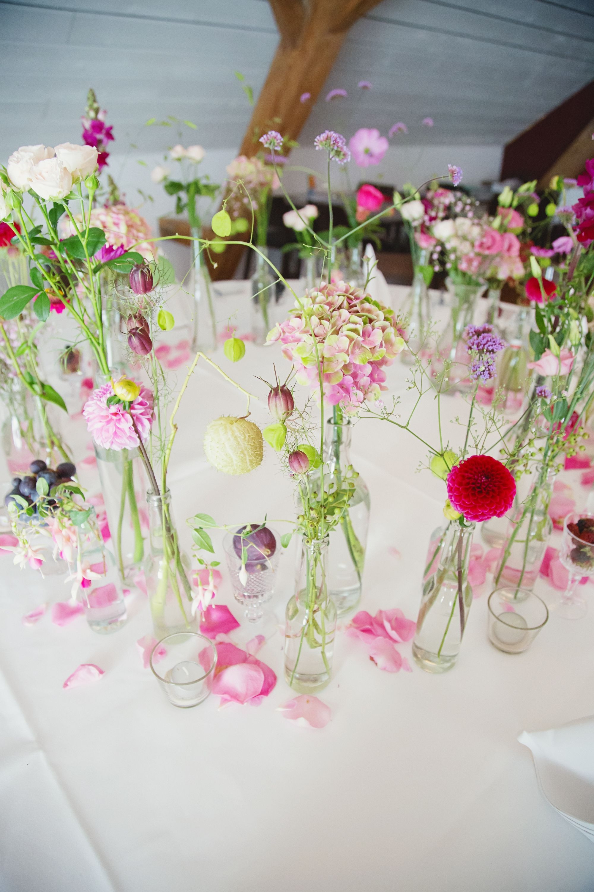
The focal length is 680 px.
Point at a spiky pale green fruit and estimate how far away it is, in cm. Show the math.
Pixel: (233, 444)
Opposite edges: (207, 427), (261, 463)
Apparent span = √((261 − 207)² + (463 − 427)²) = 65 px
Actual span ≈ 5.9 cm
Depth = focal length × actual span / apparent span = 680 × 5.9 / 65 = 61.7 cm
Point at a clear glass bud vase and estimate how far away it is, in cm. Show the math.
Pixel: (349, 516)
Opposite edges: (336, 412), (349, 610)
Apparent span = √((349 − 336)² + (610 − 412)²) = 198 px
Actual span ≈ 23.5 cm
Depth = focal length × actual span / apparent span = 680 × 23.5 / 198 = 80.7 cm
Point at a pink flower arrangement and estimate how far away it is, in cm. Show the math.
Pixel: (340, 342)
Opposite edges: (297, 303), (385, 387)
Apparent span = √((385 − 297)² + (387 − 303)²) = 122 px
Actual span ≈ 11.2 cm
Depth = focal length × actual span / apparent span = 680 × 11.2 / 122 = 62.4 cm
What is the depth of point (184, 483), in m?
1.096
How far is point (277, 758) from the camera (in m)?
0.704
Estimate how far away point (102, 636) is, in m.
0.822
